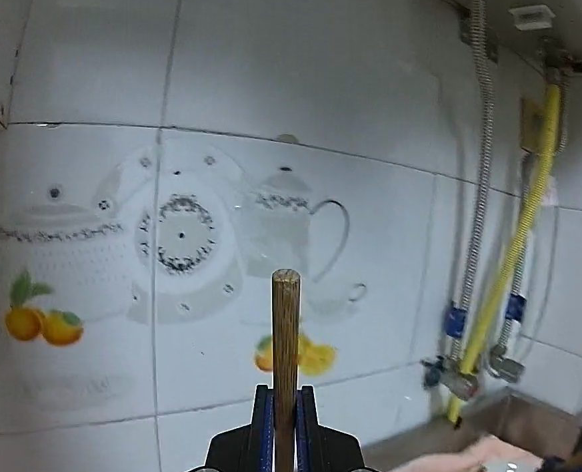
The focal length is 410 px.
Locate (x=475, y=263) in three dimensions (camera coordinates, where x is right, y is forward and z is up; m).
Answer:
(0.232, 0.483, -0.029)

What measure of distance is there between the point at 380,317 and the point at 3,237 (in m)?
0.394

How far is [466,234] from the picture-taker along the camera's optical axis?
1.749 ft

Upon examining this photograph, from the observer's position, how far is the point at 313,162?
387mm

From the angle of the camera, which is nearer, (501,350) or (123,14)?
(123,14)

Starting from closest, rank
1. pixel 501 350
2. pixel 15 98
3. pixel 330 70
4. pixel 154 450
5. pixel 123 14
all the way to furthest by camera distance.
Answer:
pixel 15 98 < pixel 123 14 < pixel 154 450 < pixel 330 70 < pixel 501 350

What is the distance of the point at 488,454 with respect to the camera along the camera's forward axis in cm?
56.0

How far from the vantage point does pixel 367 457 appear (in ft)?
1.523

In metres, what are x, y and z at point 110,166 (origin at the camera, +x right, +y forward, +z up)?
(-0.137, 0.290, 0.057)

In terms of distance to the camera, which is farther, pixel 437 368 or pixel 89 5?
pixel 437 368

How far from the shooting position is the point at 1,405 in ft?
0.831

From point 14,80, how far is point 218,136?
17.5 cm

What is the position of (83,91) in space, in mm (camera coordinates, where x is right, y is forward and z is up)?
(-154, 271, 115)

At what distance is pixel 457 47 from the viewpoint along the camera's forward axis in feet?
1.590

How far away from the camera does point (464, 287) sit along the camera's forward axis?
0.493 meters

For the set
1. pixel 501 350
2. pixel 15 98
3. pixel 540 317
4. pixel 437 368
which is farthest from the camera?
pixel 540 317

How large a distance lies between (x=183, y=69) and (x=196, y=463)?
0.368 meters

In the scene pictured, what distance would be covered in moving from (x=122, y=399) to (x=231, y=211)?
189 millimetres

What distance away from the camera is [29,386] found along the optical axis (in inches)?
10.53

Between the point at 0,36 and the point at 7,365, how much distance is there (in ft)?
0.789

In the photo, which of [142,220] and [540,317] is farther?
[540,317]

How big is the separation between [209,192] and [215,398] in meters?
0.191

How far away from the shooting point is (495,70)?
0.539 meters
